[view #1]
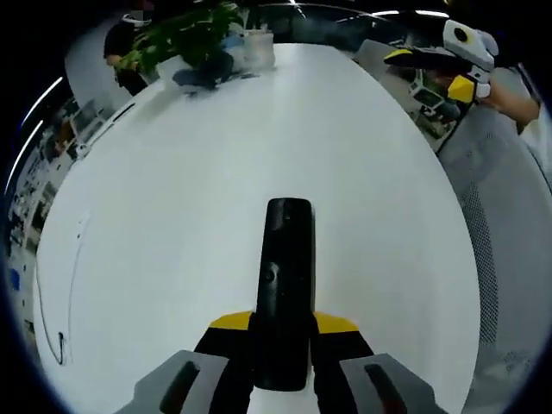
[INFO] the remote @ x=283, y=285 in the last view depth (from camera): 0.112 m.
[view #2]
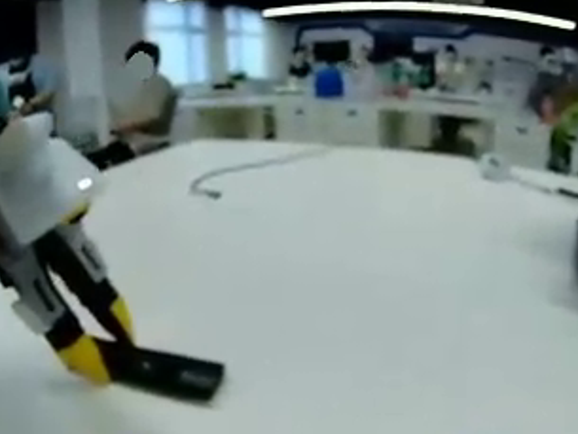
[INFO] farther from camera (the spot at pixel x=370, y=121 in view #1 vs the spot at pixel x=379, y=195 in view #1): The spot at pixel x=370, y=121 in view #1.
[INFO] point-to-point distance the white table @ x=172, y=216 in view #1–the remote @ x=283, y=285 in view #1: 0.135 m.
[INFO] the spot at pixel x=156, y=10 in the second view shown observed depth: 4.125 m.
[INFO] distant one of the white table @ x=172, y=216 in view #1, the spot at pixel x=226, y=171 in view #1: The spot at pixel x=226, y=171 in view #1.
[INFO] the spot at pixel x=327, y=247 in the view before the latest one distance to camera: 0.146 m.
